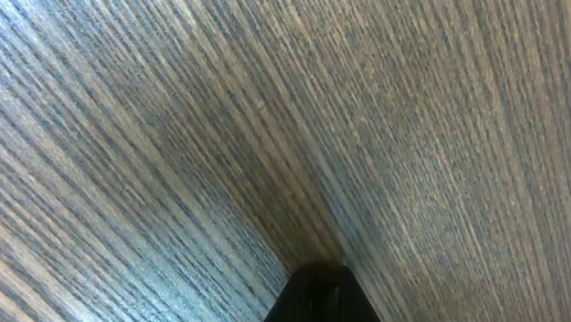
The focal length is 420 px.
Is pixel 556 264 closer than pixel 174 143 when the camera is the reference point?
No

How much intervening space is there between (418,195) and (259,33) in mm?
51

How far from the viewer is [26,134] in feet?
0.247

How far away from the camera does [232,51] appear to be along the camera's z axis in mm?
75

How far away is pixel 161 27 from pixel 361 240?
6.1 cm

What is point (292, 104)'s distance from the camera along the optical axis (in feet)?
0.264

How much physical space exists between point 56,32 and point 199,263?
5.1cm

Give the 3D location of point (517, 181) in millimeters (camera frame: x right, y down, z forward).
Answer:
(57, 5, 97)

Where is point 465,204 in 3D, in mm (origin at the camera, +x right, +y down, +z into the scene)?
(43, 11, 97)

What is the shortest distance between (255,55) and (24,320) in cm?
7.1

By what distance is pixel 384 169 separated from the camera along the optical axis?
9.0cm

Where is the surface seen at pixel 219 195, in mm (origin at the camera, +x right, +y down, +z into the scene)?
(-13, 7, 86)

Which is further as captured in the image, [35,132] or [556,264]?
[556,264]

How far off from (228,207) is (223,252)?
1.1cm

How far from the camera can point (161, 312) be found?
0.095 meters

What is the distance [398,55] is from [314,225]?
1.59 inches

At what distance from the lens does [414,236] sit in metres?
0.098

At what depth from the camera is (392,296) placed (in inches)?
4.13

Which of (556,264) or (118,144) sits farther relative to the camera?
(556,264)

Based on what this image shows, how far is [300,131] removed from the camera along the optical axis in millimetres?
83

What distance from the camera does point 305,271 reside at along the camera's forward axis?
9.3 centimetres
